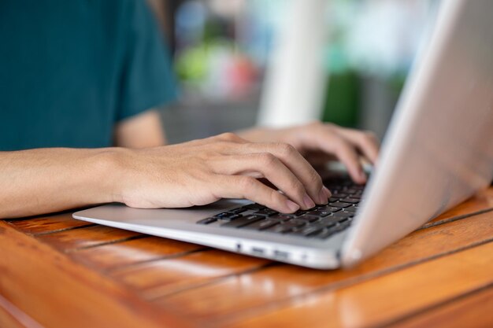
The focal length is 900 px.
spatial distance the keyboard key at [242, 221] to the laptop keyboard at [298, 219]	43 mm
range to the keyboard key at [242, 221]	699 mm
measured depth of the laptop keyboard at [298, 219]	702 mm
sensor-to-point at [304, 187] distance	760 mm
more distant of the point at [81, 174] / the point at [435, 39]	The point at [81, 174]
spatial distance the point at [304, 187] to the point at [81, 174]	194 mm
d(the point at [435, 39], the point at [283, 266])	192 mm
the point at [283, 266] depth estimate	644 mm
